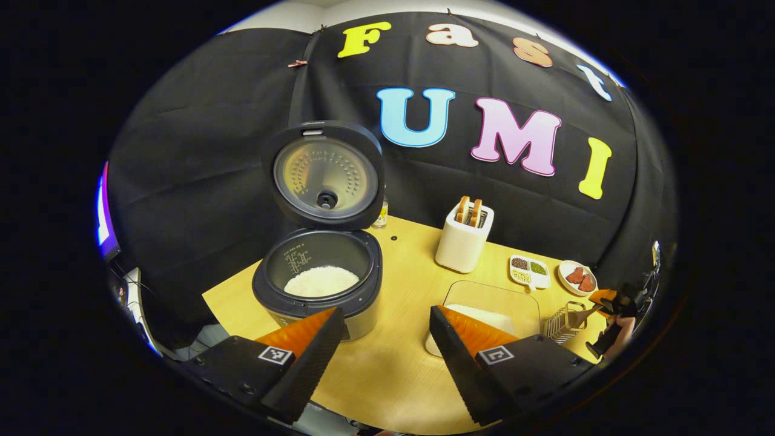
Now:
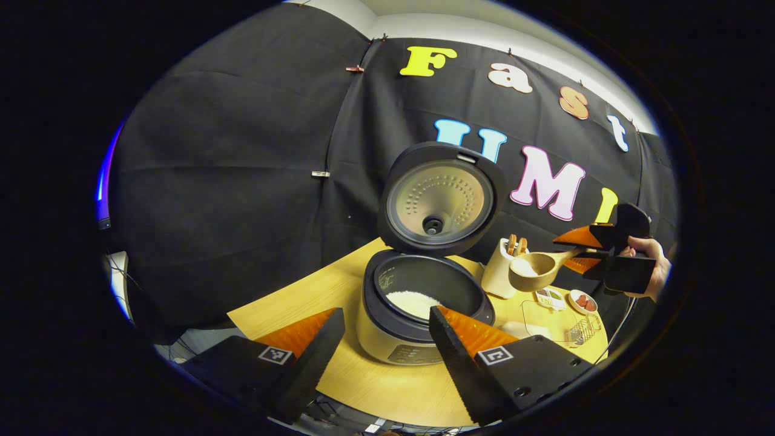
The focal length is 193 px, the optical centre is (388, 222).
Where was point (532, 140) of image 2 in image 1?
[487, 91]
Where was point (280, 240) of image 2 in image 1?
[260, 231]
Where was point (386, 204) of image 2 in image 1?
[277, 187]
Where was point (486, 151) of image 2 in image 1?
[434, 110]
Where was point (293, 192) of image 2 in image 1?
[262, 187]
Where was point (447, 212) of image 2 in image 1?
[335, 185]
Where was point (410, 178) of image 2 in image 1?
[284, 161]
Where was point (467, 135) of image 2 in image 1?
[410, 99]
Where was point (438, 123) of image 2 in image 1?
[380, 94]
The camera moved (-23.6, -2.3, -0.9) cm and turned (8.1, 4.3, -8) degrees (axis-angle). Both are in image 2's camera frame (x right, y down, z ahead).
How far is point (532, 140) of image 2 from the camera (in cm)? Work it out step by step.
Match in image 1: (487, 91)
Lens distortion: too large to triangulate
Depth by eye ≈ 60.5 cm
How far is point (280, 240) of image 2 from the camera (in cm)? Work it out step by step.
Match in image 1: (260, 231)
Lens distortion: too large to triangulate
Depth by eye ≈ 80.8 cm
